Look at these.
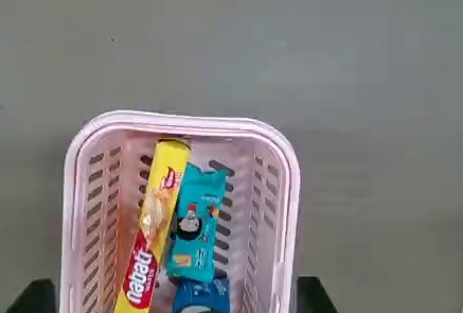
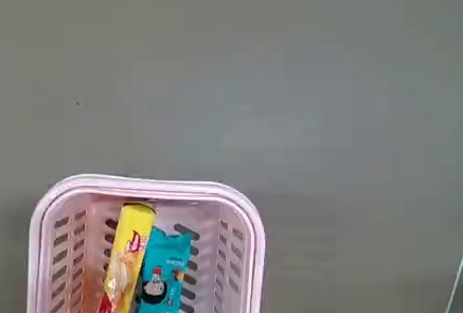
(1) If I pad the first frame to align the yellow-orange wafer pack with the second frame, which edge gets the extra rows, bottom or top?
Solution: top
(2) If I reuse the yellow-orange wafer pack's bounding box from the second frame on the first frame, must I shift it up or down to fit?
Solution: up
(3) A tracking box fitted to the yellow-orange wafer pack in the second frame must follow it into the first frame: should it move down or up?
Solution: up
